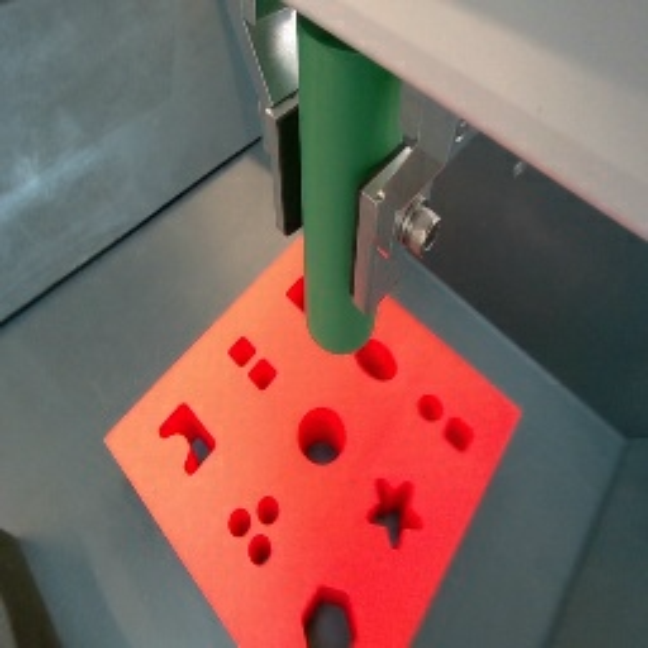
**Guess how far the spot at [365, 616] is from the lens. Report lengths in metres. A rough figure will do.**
about 0.24 metres

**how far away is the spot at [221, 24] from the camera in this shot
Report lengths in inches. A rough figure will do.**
about 20 inches

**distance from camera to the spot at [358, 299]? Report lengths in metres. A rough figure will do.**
about 0.15 metres

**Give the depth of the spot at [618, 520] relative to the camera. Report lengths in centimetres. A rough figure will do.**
about 31 centimetres

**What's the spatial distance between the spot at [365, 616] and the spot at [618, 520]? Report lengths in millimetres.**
about 218 millimetres

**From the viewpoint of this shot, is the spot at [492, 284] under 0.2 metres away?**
nope

